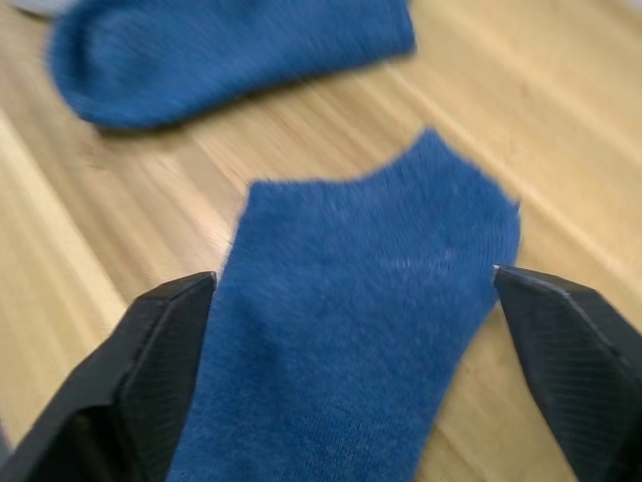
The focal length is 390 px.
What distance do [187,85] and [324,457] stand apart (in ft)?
0.482

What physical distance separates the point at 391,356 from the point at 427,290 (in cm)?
2.1

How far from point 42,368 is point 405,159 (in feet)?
0.468

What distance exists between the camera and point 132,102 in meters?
0.157

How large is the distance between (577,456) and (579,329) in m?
0.023

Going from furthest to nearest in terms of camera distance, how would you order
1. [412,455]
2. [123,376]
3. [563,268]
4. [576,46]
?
[576,46] > [563,268] > [412,455] > [123,376]

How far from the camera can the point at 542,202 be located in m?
0.151

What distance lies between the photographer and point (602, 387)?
6.5cm

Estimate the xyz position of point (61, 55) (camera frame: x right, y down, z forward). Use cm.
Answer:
(-10.4, -7.3, 15.4)

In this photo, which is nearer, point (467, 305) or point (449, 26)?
point (467, 305)

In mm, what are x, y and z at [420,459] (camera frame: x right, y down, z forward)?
(25, 57, 102)

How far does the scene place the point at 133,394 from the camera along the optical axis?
0.062 metres

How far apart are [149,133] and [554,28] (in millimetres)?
198

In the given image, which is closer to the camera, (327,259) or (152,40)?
(327,259)

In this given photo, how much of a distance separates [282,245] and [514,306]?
72 mm

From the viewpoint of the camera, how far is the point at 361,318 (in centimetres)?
11.0

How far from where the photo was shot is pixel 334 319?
109mm

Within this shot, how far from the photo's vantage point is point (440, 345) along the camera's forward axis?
107 mm

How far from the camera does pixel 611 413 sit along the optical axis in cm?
6.3

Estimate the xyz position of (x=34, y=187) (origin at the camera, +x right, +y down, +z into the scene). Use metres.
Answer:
(-0.111, -0.021, 0.149)

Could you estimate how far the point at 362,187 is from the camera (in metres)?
0.143

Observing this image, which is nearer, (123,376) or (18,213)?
(123,376)

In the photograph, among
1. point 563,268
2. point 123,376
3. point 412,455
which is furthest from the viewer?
point 563,268
